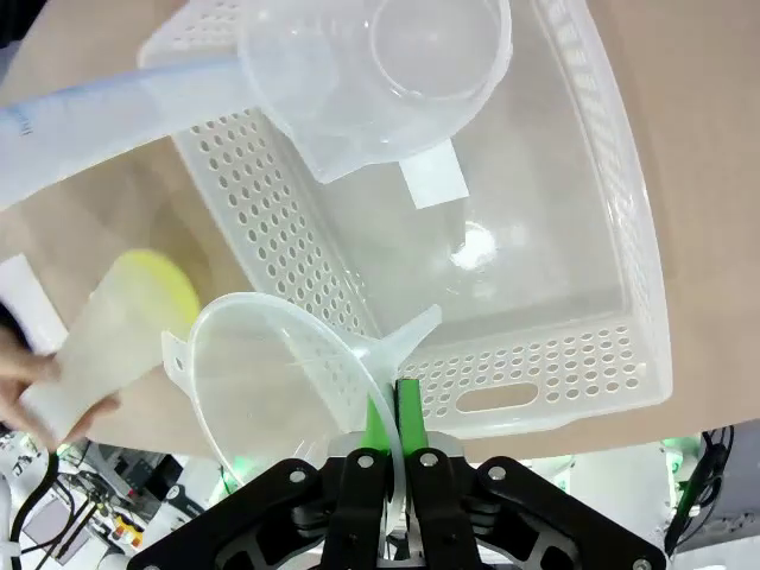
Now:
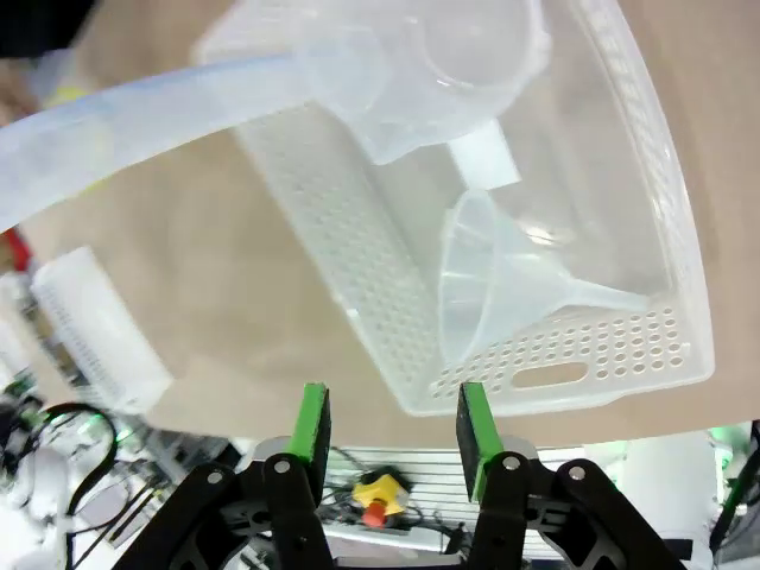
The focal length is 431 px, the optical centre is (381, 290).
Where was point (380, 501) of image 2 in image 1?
hidden
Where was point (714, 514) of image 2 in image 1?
[667, 516]
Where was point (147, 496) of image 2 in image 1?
[90, 510]
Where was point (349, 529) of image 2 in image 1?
hidden
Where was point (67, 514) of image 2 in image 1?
[11, 536]
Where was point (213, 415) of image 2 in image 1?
[152, 429]
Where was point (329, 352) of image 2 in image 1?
hidden
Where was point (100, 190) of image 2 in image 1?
[33, 196]
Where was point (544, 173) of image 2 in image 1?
[494, 188]
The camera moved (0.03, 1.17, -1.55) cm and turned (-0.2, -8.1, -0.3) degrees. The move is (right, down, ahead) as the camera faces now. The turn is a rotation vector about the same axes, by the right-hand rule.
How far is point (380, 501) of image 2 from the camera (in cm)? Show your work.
In image 1: hidden, so can't triangulate
Estimated depth ≈ 71.4 cm
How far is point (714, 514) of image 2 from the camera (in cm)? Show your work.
In image 1: (667, 516)
Lens distortion: too large to triangulate
Estimated depth ≈ 34.1 cm
